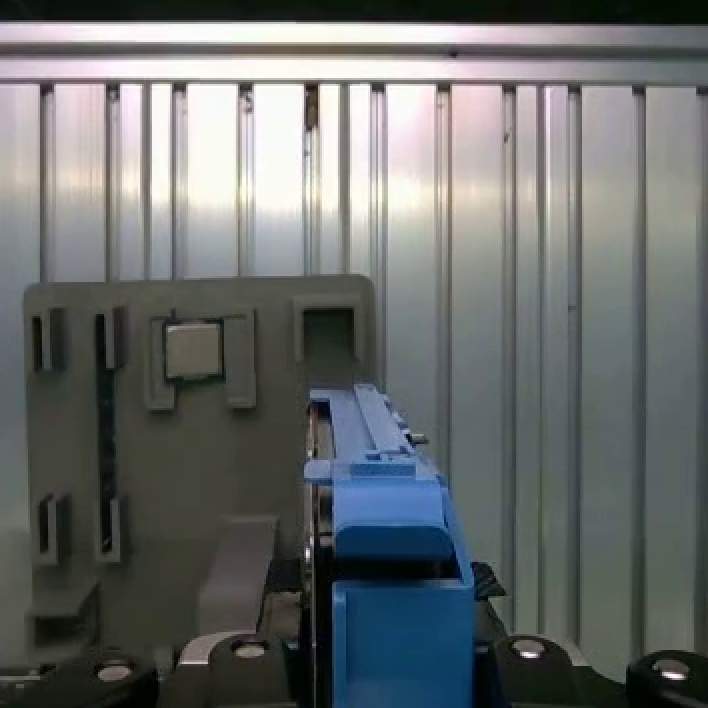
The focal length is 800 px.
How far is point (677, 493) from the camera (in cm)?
48.4
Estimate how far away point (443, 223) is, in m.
0.483
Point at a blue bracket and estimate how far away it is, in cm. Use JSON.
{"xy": [405, 583], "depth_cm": 12.2}
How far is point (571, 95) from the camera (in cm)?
48.6
